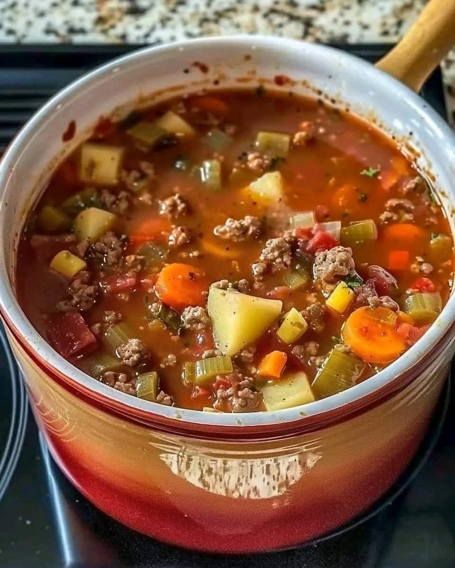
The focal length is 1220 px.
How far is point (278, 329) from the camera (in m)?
0.551
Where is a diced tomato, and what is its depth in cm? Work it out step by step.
Position in the image: (70, 335)
Edge pixels: (50, 318), (92, 350)
Span in the image = √((92 − 50)² + (350 − 318)²) = 53 px
Real span ≈ 2.4 cm
Distance from the camera = focal length × real span ÷ span in the image = 1220 × 2.4 ÷ 53 = 55.2 cm
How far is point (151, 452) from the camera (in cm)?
48.5
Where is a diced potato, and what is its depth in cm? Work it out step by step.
Position in the image: (239, 318)
Edge pixels: (213, 324), (281, 307)
Span in the image = √((281 − 213)² + (324 − 307)²) = 70 px
Real span ≈ 3.2 cm
Distance from the camera = focal length × real span ÷ span in the image = 1220 × 3.2 ÷ 70 = 55.8 cm
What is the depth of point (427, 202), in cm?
60.9
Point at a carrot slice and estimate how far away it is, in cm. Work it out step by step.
Position in the image: (373, 334)
Edge pixels: (349, 316), (399, 355)
Span in the image = √((399 − 349)² + (355 − 316)²) = 63 px
Real span ≈ 2.8 cm
Distance from the camera = focal length × real span ÷ span in the image = 1220 × 2.8 ÷ 63 = 54.2 cm
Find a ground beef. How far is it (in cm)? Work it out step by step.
Position in the image: (238, 229)
Edge pixels: (213, 233), (260, 225)
Span in the image = √((260 − 213)² + (233 − 225)²) = 48 px
Real span ≈ 2.3 cm
Distance from the camera = focal length × real span ÷ span in the image = 1220 × 2.3 ÷ 48 = 58.5 cm
